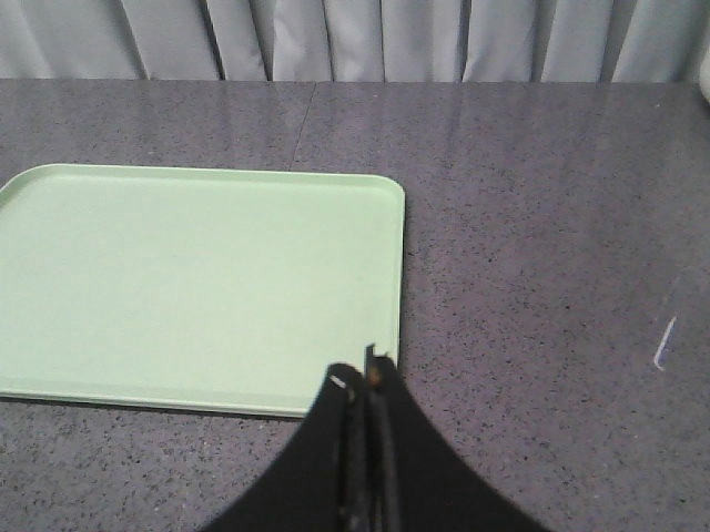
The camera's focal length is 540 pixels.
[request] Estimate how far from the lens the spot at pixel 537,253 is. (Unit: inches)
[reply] Approx. 17.3 inches.
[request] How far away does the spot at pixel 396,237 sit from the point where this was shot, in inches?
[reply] Approx. 17.9 inches.
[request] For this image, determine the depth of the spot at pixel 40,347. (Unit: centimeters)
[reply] Approx. 37.6 centimeters.
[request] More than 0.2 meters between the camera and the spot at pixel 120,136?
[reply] Yes.
